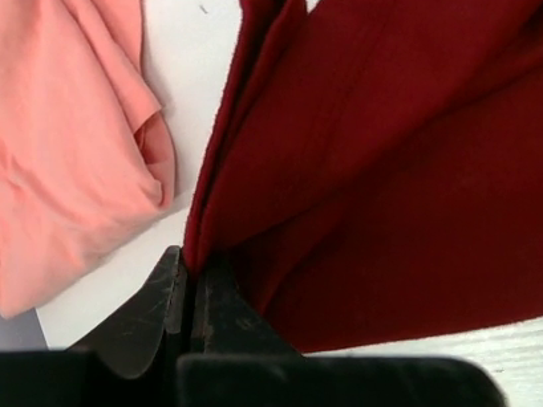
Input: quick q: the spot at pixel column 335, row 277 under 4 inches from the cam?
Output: no
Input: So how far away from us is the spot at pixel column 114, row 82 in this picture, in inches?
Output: 11.6 inches
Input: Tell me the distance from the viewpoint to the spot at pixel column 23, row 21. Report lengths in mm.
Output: 306 millimetres
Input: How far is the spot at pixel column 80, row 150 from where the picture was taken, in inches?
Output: 12.0 inches
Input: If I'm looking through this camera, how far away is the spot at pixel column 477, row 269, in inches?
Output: 7.9 inches
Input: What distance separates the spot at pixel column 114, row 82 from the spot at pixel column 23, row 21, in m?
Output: 0.076 metres
